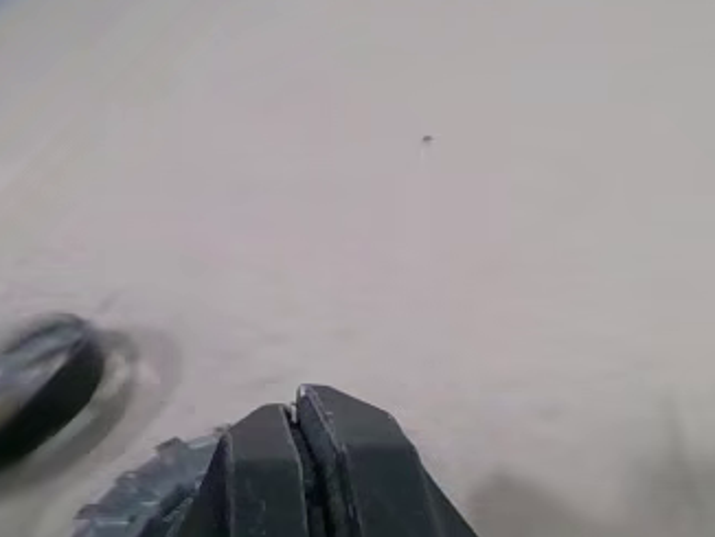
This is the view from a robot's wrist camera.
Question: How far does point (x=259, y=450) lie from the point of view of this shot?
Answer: ~8.0cm

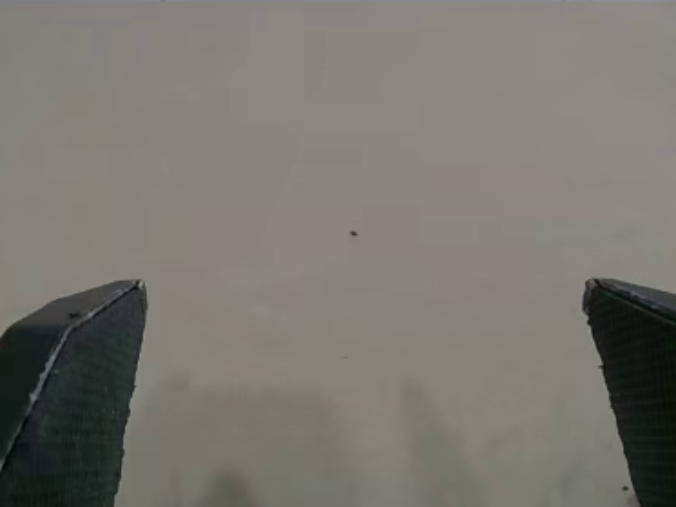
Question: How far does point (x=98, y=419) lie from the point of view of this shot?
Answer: ~8.3cm

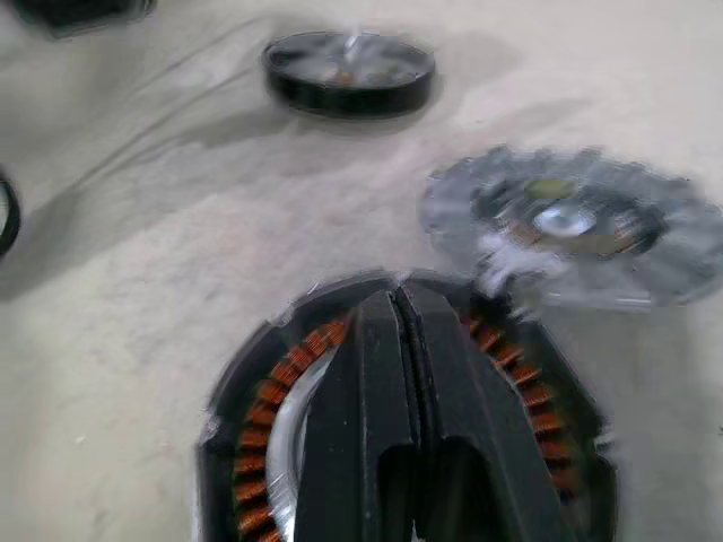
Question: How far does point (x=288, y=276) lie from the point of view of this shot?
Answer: ~16.5cm

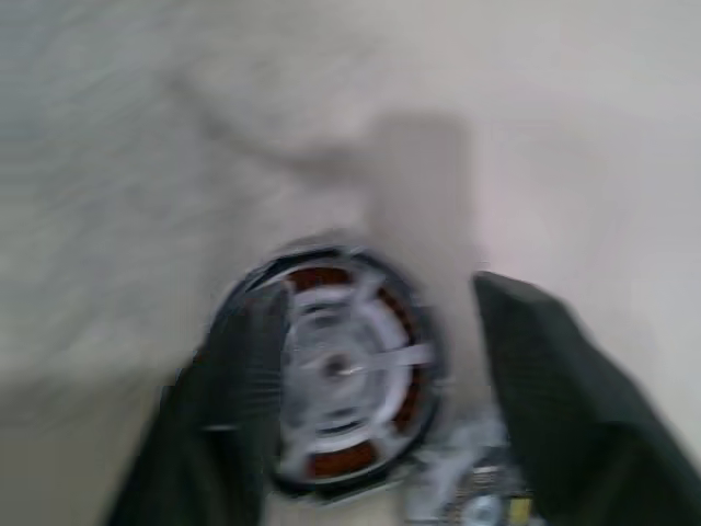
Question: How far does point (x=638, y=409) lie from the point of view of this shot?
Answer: ~6.2cm

